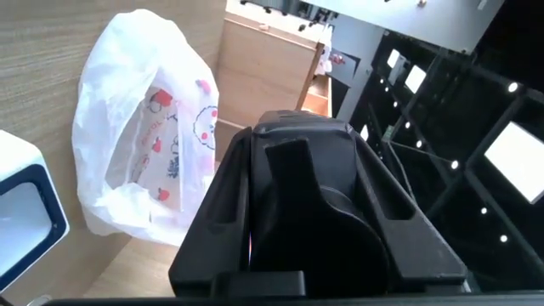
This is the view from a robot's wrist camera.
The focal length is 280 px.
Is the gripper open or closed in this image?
It appears closed.
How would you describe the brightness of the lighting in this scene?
The scene is brightly lit, although the dark area on the right contrasts strongly with the rest.
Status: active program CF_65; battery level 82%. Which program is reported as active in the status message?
The active program is CF_65.
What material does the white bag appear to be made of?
The white bag appears to be made of thin, translucent plastic.
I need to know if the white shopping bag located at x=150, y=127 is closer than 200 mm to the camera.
No.
